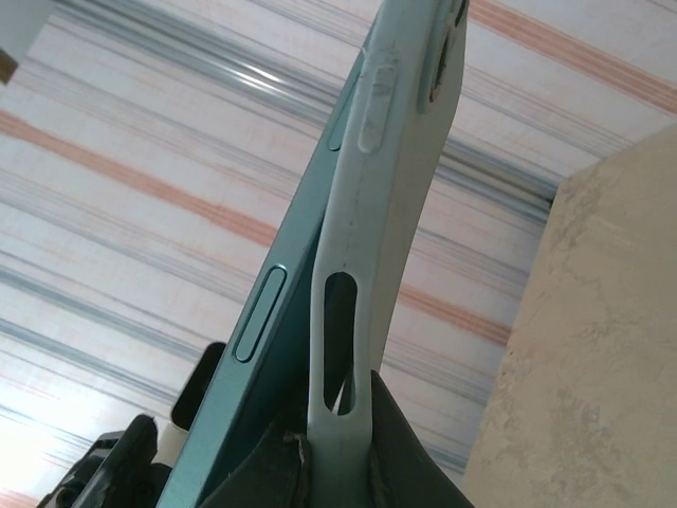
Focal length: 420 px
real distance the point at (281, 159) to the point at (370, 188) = 679 millimetres
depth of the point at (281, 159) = 726 millimetres
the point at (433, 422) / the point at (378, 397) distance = 679 millimetres
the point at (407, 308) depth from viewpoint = 709 millimetres
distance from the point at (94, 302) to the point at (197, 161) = 285 millimetres
